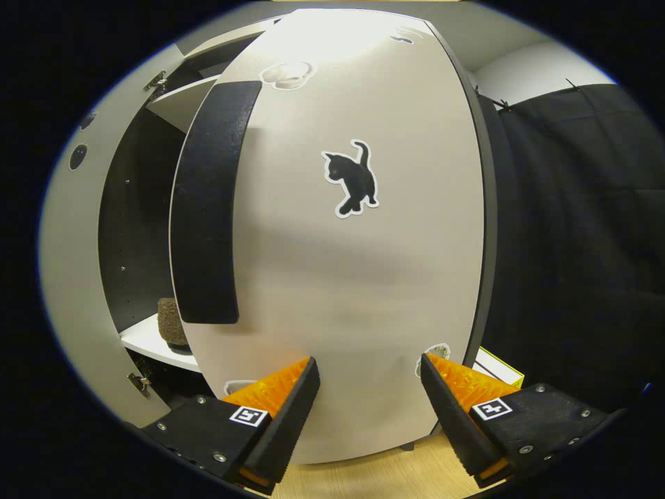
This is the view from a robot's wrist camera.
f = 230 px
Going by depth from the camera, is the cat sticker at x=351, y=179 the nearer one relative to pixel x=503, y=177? yes
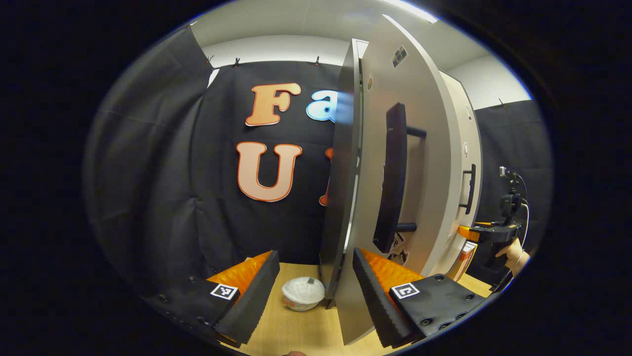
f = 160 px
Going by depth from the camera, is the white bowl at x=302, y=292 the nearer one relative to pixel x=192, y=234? yes
